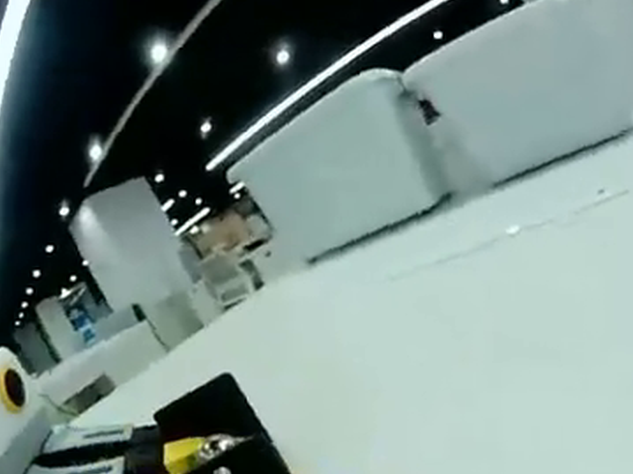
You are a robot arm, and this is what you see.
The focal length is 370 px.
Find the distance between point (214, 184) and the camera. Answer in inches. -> 187.3 in
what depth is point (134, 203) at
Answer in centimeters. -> 441.5 cm
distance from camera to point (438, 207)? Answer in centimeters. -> 73.8 cm
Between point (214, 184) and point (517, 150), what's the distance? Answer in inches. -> 178.5 in
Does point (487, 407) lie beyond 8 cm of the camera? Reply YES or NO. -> YES
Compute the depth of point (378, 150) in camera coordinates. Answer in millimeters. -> 694 mm
